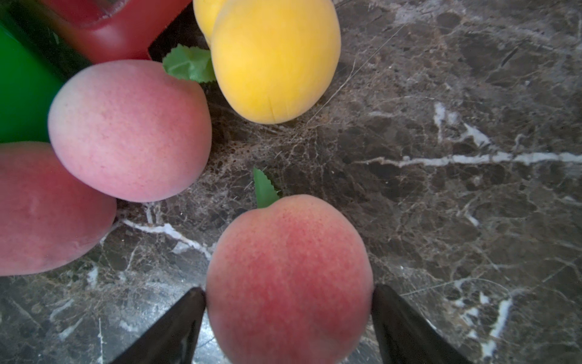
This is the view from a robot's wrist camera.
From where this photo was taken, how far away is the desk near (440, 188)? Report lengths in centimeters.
14.5 centimeters
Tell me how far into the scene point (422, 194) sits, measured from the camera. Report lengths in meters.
0.146 meters
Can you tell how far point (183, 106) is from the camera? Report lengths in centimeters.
11.1 centimeters
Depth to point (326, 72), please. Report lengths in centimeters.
10.6 centimeters
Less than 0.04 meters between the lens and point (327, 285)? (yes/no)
No
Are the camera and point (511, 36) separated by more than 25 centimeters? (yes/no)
No
